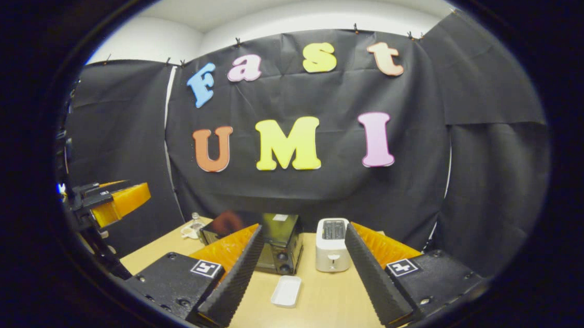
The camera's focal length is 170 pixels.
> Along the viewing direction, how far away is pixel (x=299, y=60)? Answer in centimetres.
81.9
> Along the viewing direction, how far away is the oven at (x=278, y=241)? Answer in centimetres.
45.2
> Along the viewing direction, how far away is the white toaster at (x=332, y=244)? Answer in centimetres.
45.7
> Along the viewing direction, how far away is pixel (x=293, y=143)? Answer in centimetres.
88.7
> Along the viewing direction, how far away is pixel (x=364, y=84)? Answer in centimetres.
74.7
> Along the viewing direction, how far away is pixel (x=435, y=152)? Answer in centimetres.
66.4
